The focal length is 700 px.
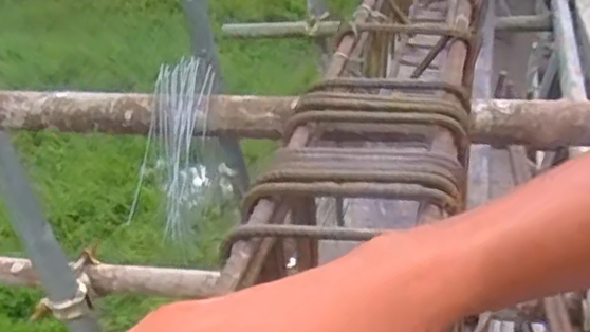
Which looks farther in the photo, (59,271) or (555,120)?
(59,271)

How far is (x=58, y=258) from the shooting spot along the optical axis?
1084 millimetres

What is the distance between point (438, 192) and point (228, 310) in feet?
0.96

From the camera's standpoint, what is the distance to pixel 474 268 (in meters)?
0.27

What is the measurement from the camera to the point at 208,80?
79.5 cm

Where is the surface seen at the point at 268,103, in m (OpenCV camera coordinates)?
(-0.029, -0.069, 0.765)

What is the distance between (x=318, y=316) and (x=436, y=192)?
281 millimetres

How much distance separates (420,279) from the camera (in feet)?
0.86

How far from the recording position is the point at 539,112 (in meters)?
0.69

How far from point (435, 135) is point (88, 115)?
1.327ft

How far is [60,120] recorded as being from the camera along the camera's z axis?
819 millimetres

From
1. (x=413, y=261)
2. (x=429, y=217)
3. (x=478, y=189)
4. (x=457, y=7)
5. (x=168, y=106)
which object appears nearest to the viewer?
(x=413, y=261)

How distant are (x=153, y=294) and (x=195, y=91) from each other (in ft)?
1.55

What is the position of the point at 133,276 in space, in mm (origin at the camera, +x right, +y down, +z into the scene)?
(-262, 180, 1150)

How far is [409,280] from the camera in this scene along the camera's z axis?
0.26m

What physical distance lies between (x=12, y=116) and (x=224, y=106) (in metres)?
0.26

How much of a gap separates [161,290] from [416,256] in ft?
3.00

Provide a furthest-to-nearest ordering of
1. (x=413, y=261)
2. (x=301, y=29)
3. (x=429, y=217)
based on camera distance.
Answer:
(x=301, y=29)
(x=429, y=217)
(x=413, y=261)

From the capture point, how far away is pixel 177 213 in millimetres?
794

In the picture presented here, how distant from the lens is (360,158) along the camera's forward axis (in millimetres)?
557

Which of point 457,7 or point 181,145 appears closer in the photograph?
point 181,145

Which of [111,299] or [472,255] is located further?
[111,299]

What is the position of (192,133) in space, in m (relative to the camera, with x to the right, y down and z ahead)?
(-0.114, -0.036, 0.792)
